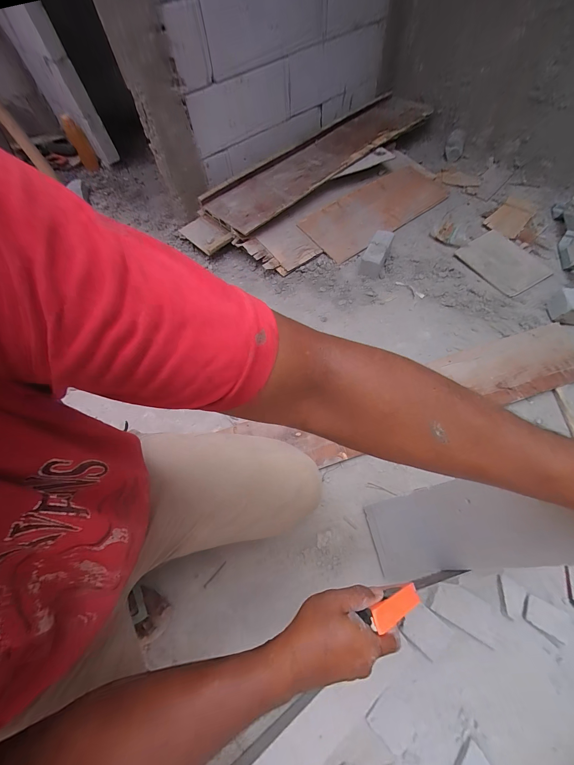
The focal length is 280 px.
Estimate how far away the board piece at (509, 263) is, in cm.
115.9
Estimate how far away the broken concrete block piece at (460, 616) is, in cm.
62.0
